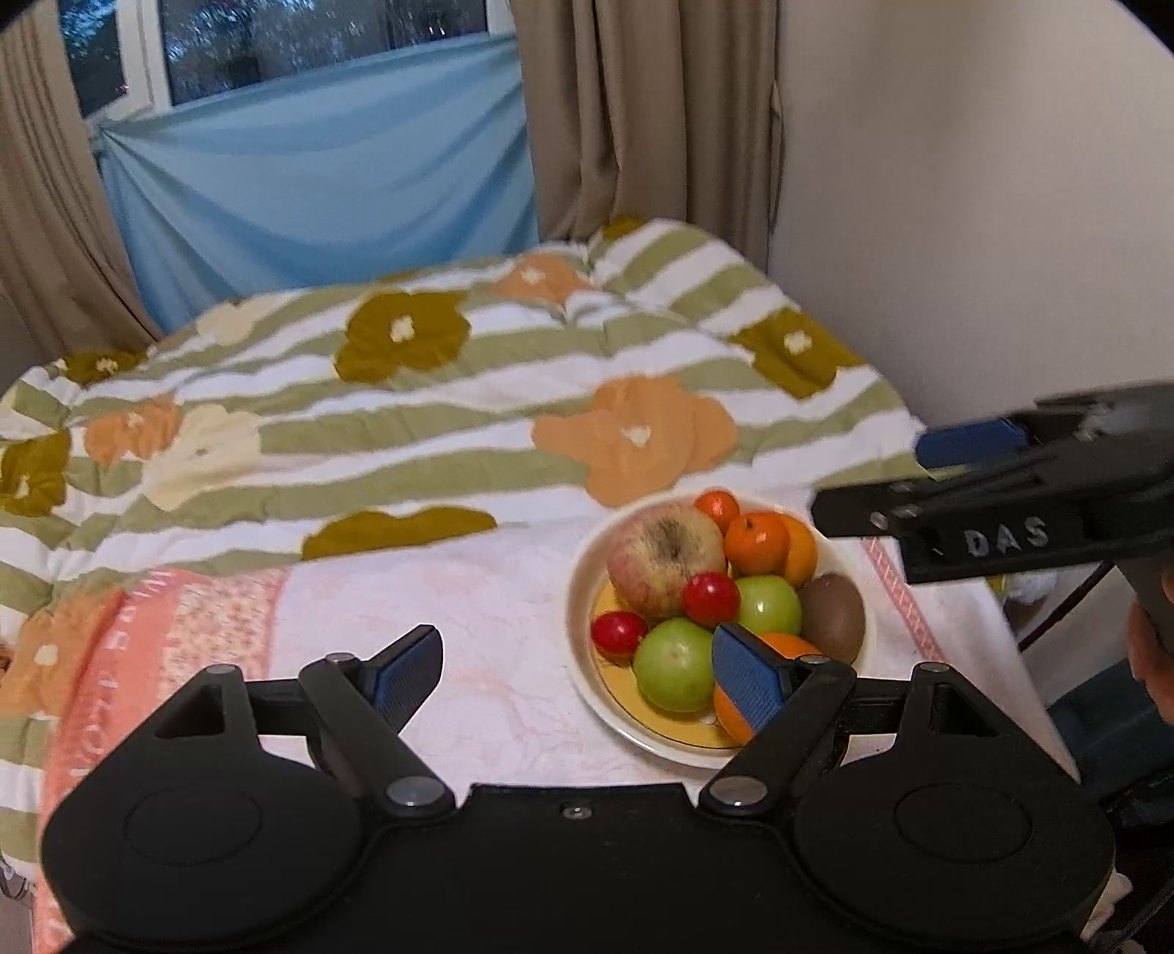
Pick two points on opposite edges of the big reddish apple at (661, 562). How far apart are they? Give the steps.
Actual size: about 7.2 cm
Opposite edges: (616, 591), (718, 527)
Apparent size = sqrt((718 - 616)^2 + (591 - 527)^2) = 120 px
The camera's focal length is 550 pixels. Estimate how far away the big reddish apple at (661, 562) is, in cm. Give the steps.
Depth = focal length * actual size / apparent size = 550 * 7.2 / 120 = 33.0 cm
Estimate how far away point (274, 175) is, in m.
1.049
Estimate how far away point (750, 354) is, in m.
0.872
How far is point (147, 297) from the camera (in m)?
1.117
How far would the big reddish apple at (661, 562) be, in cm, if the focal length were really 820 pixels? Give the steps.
Depth = focal length * actual size / apparent size = 820 * 7.2 / 120 = 49.2 cm
